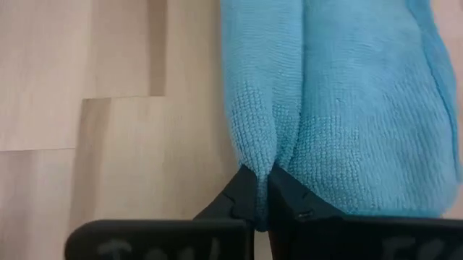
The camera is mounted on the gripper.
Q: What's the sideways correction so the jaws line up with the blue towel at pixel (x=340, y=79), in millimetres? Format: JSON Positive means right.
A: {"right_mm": 42}
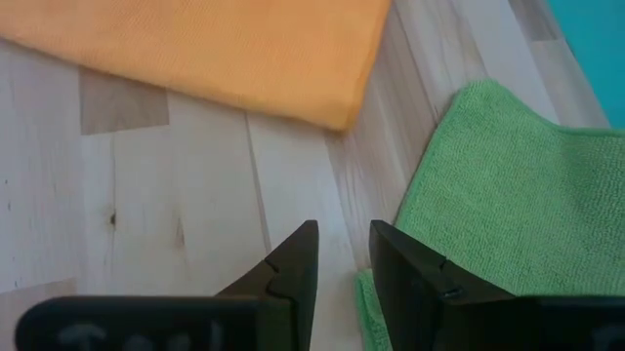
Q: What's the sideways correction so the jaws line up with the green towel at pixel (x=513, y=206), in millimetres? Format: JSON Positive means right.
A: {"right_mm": 113}
